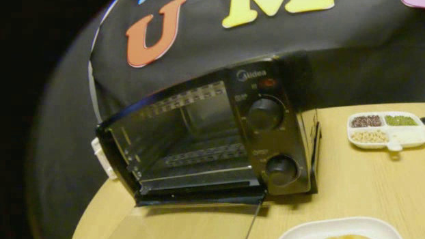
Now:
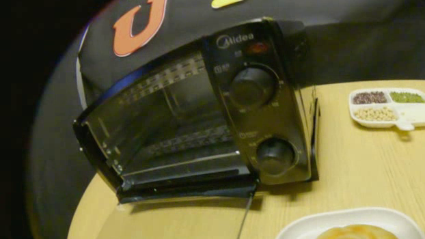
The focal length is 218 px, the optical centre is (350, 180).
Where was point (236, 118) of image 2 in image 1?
[250, 138]
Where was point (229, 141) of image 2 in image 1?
[241, 156]
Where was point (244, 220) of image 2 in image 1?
[252, 225]
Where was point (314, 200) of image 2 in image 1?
[313, 210]
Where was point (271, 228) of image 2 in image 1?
[275, 232]
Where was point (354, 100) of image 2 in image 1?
[352, 123]
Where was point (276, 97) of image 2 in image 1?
[283, 123]
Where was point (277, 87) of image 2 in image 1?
[284, 115]
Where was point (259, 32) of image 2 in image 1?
[270, 70]
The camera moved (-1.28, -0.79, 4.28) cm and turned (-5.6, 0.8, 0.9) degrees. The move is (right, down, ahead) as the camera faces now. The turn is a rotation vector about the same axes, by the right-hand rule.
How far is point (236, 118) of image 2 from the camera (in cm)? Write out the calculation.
In image 1: (250, 138)
Lens distortion: too large to triangulate
Depth ~ 17.1 cm
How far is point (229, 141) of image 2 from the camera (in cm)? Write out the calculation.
In image 1: (241, 156)
Lens distortion: too large to triangulate
Depth ~ 27.3 cm
